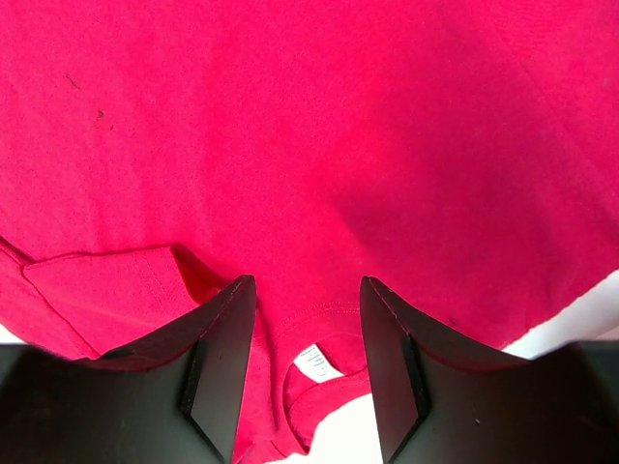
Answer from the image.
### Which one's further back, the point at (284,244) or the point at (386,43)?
point at (284,244)

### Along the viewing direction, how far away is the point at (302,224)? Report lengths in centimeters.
21.0

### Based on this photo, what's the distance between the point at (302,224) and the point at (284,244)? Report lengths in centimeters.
1.6

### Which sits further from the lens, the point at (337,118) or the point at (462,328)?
point at (462,328)

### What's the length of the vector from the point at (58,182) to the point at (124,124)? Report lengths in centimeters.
5.8

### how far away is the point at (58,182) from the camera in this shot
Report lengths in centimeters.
21.4

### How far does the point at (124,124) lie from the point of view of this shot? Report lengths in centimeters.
19.4

